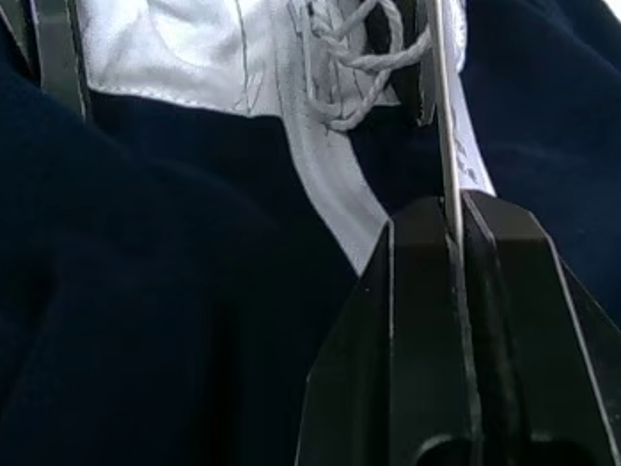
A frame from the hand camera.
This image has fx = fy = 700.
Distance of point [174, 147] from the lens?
13.7 cm

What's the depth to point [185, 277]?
11.4 cm

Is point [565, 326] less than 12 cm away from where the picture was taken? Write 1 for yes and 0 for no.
1

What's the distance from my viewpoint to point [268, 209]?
13.6 cm

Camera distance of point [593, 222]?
14.7 cm

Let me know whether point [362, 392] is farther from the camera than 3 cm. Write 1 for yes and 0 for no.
1

